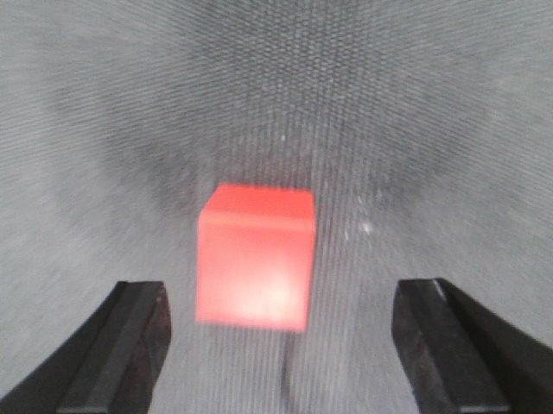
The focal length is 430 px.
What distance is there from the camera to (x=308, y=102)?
0.453 ft

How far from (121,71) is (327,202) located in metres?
0.080

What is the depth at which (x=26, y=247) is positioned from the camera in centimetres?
15.7

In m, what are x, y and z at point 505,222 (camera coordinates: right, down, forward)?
(0.078, 0.010, 0.147)

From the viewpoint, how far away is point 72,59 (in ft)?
0.449

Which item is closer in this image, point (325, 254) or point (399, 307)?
point (399, 307)

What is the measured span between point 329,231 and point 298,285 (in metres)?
0.037

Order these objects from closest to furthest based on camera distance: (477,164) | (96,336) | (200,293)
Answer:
(96,336) → (200,293) → (477,164)

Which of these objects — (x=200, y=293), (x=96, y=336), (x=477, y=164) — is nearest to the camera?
(x=96, y=336)

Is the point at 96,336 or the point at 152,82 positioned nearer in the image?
the point at 96,336

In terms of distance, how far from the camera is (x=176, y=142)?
0.471 ft

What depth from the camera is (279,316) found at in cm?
12.2

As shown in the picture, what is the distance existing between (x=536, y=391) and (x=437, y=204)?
0.087 m

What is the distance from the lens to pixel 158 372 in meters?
0.104

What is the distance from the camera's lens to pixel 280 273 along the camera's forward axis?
11.8 centimetres

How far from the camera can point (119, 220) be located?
153mm

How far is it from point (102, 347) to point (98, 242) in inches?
3.12

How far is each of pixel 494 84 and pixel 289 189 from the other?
0.238 ft

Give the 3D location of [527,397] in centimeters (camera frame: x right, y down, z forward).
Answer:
(3.9, 3.2, 6.6)

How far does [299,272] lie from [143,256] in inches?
2.64

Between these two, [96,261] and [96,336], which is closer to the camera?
[96,336]

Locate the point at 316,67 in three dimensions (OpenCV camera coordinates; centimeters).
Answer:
(1.3, -4.0, 13.5)

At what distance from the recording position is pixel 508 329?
0.268 ft
